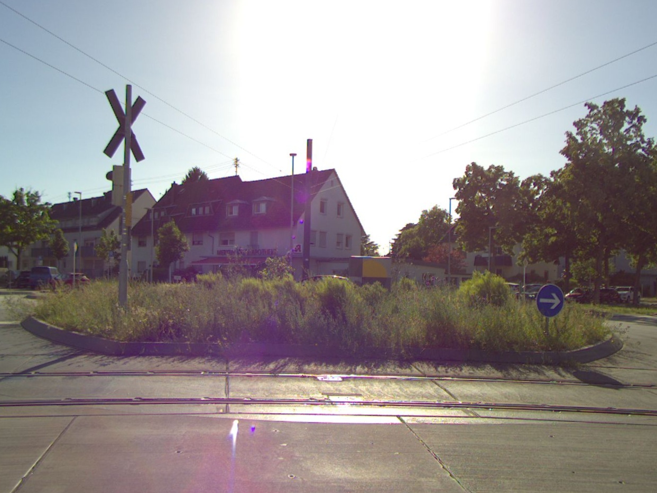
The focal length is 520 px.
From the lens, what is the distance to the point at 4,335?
8.63 m

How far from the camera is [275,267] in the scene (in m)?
17.1

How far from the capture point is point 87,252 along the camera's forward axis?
65.2 m

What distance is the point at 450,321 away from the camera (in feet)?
32.8

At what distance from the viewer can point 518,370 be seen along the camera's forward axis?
7862mm

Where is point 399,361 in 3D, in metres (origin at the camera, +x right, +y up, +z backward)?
(1.07, -1.68, -7.96)

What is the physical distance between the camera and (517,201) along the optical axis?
44.1 metres

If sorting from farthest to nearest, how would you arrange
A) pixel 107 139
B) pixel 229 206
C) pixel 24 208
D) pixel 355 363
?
pixel 24 208 → pixel 229 206 → pixel 107 139 → pixel 355 363

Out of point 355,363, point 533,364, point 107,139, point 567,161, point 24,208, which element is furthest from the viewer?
point 24,208

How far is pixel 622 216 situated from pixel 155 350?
3634 centimetres

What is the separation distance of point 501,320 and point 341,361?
11.8ft

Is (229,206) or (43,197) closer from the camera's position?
(229,206)

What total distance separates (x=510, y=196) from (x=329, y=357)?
3810cm

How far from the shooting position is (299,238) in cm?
4379

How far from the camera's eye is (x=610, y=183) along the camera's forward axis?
35.2 meters

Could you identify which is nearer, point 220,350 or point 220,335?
point 220,350

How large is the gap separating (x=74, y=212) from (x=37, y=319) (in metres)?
66.0

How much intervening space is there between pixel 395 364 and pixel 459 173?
131ft

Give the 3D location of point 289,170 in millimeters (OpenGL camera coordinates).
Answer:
(-3866, 6979, -50348)

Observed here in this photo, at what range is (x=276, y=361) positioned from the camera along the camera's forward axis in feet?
25.5

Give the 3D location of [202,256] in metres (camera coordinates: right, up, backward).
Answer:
(-11.62, -0.86, -46.80)

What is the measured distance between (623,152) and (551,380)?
109ft

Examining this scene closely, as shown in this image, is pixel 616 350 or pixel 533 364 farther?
pixel 616 350
